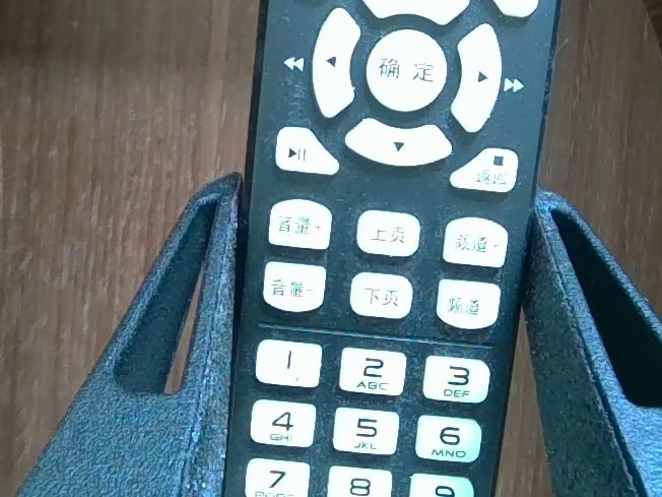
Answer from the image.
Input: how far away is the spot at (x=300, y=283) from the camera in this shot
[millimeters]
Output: 110 mm
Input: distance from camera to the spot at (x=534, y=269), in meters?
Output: 0.107 m
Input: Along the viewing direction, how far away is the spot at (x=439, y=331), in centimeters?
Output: 11.0 cm
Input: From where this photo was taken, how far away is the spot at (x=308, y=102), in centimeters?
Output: 10.6 cm
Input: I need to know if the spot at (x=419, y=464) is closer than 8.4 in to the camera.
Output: yes
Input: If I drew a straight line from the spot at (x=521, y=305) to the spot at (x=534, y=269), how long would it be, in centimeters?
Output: 0.7 cm
